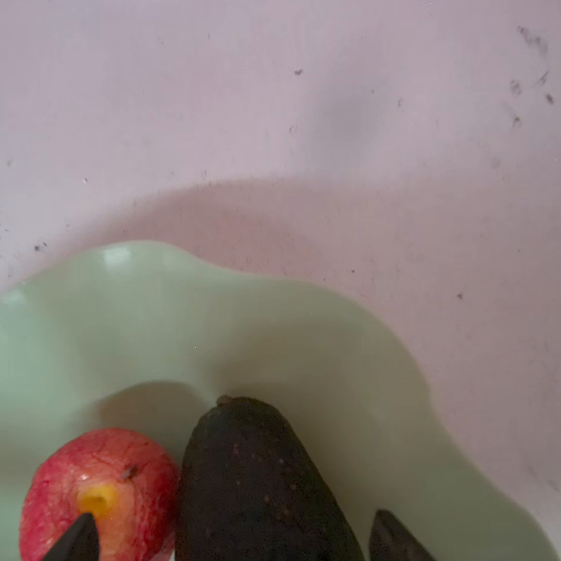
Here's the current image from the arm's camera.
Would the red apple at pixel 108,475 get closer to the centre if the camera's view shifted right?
No

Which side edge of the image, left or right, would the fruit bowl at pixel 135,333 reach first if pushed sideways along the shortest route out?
Left

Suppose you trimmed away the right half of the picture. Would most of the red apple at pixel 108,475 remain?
Yes

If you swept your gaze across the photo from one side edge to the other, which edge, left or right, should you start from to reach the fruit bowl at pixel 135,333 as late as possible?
Right

